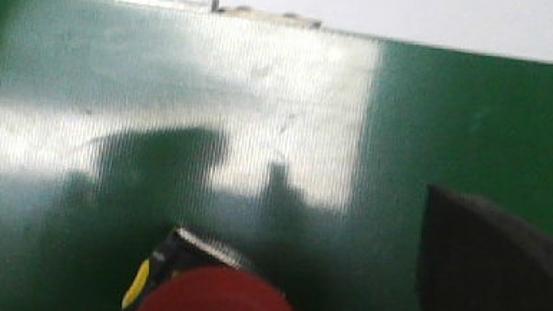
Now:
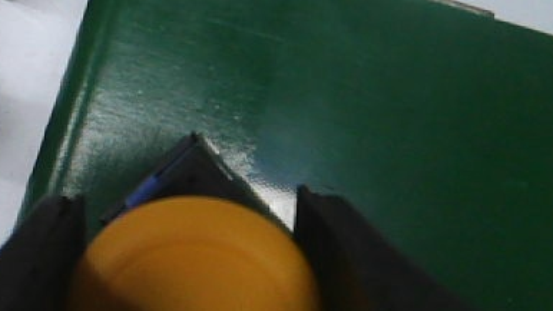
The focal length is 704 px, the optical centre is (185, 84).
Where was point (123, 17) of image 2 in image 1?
out of view
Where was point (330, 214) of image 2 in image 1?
on the gripper
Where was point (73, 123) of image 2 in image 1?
out of view
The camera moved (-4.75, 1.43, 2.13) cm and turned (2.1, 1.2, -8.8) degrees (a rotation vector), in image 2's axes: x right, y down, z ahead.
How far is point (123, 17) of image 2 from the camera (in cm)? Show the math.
In image 1: out of view, so can't triangulate
Depth by eye ≈ 19.6 cm
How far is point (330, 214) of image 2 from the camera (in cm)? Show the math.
In image 1: it moves with the camera, so can't triangulate
Depth by eye ≈ 10.3 cm
